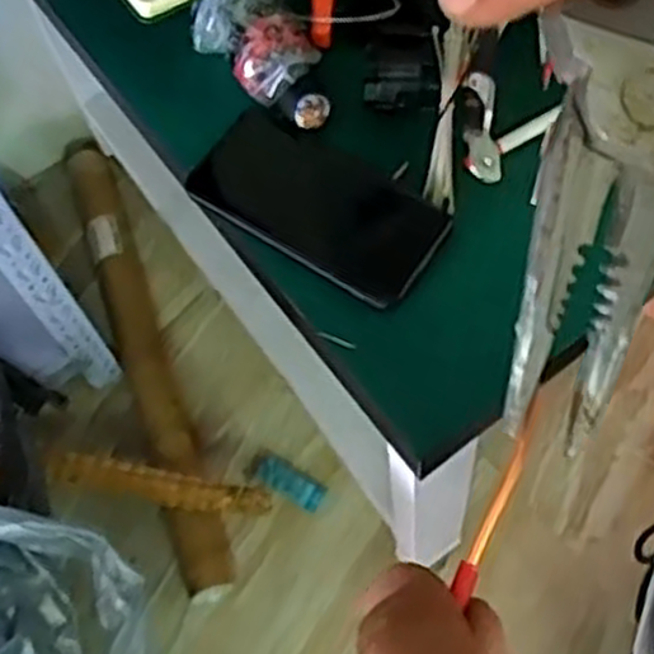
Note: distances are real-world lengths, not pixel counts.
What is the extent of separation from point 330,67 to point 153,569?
35.48 inches

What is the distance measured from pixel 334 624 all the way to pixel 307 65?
2.467ft

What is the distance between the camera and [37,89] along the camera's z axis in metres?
1.506

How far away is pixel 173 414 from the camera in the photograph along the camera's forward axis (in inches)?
54.09

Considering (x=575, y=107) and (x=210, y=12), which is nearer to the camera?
(x=575, y=107)

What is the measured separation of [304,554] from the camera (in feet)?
4.296

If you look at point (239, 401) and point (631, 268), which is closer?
point (631, 268)

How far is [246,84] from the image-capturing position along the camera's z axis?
24.59 inches

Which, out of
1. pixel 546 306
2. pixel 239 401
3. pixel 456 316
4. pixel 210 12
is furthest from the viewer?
pixel 239 401

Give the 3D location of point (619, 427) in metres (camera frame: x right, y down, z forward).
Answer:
(0.417, 0.141, 1.373)

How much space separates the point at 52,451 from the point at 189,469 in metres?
0.247

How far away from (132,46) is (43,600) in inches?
19.61

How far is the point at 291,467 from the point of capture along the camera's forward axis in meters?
1.373

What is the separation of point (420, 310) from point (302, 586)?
798mm

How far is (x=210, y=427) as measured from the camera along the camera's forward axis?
4.765 ft

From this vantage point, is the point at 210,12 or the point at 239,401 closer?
the point at 210,12

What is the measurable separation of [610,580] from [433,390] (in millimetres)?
830

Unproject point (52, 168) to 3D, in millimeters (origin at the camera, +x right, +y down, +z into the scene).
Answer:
(-477, -278, 1652)

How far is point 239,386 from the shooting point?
145.5 cm

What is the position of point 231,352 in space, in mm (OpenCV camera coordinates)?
(-143, 36, 1457)

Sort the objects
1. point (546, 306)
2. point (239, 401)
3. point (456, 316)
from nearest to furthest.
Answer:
point (546, 306) → point (456, 316) → point (239, 401)

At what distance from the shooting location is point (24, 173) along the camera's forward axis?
1.637 meters

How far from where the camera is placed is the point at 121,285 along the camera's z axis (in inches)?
58.42
